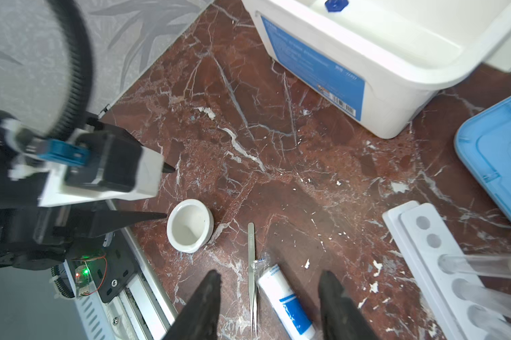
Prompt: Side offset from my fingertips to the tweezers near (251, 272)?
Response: left by 0.7 in

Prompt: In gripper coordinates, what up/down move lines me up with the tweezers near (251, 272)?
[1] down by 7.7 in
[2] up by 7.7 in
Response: 1

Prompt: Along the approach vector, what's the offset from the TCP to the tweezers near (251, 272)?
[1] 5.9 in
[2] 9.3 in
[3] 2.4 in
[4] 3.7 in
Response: 1

